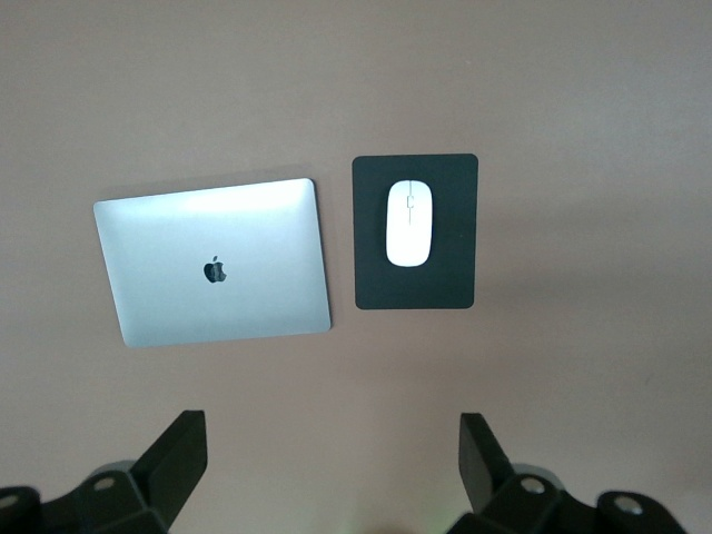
- Is the white mouse located at (408, 221) more than 3 centimetres in width? Answer in JSON.
- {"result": true}
- Of the white mouse located at (408, 221) and the silver laptop located at (220, 264), name the bigger one. Answer in JSON.
- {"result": "silver laptop"}
- Judging by the image, how wide do you think the silver laptop located at (220, 264) is? (Unit: cm) Answer in JSON.
- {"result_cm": 21.0}
